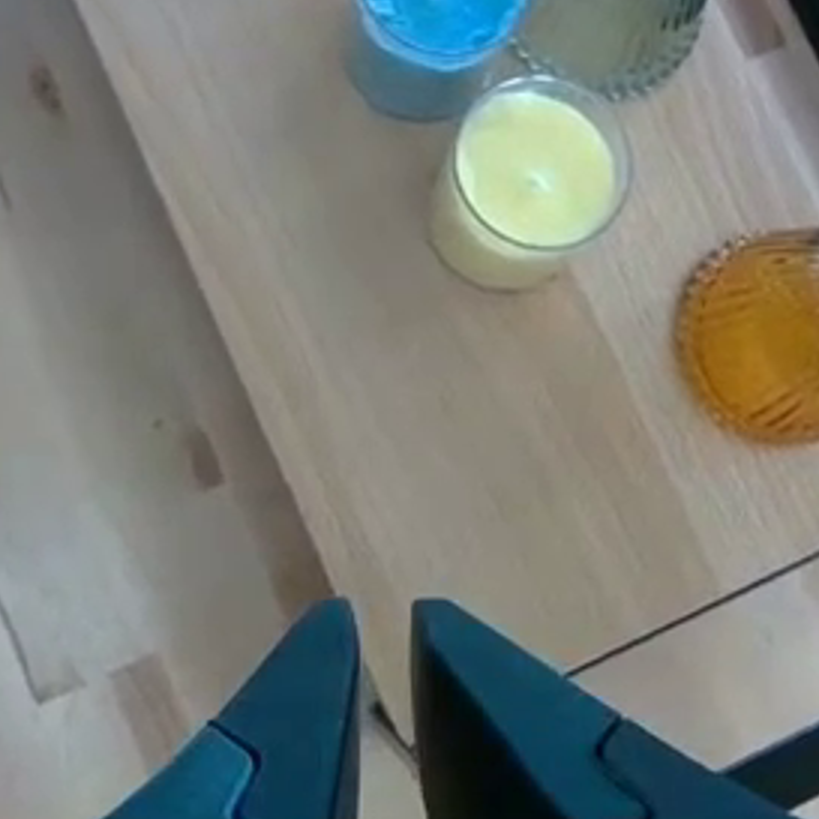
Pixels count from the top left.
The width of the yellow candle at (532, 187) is 4.9 cm.
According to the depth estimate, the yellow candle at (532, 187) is 27.2 cm from the camera.
